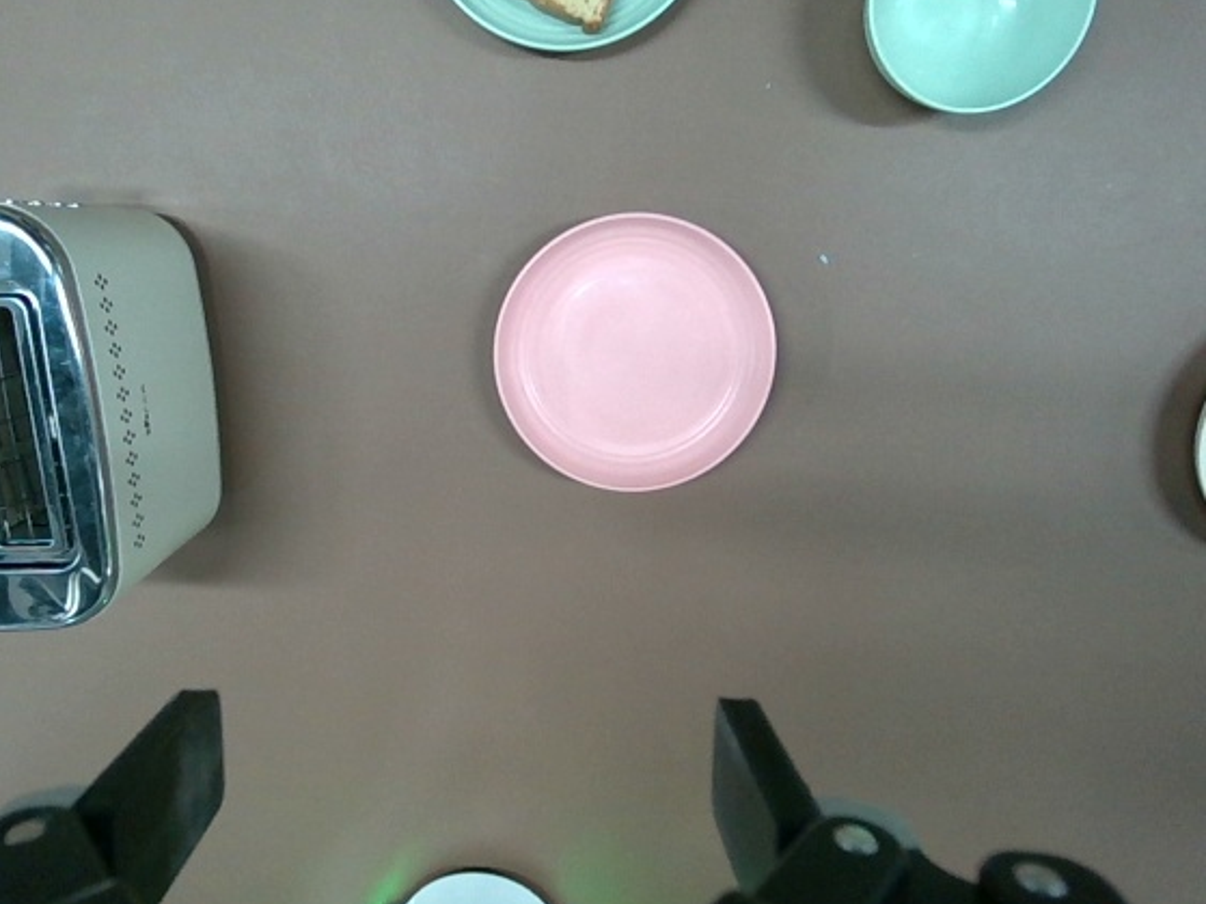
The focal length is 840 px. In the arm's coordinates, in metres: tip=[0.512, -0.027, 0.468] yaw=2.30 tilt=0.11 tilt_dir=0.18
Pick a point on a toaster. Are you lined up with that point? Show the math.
Toaster: at (57, 311)
Where the gripper would land: (545, 395)
Gap right in the image ~ -0.262 m
Gap up in the image ~ 0.074 m
Image right, in the arm's axes = (cos(yaw), sin(yaw)) = (cos(2.30), sin(2.30)) = (-0.666, 0.746)
Image up, in the arm's axes = (-sin(yaw), cos(yaw)) = (-0.746, -0.666)
Move = gap right * image right + gap up * image up = -0.262 * (-0.666, 0.746) + 0.074 * (-0.746, -0.666) = (0.119, -0.245) m
New position = tip + move = (0.512, -0.027) + (0.119, -0.245) = (0.631, -0.272) m
Length of the move = sqrt(0.119**2 + (-0.245)**2) = 0.272 m
Lined up (within 0.02 m)? 0.272 >= 0.02, so no
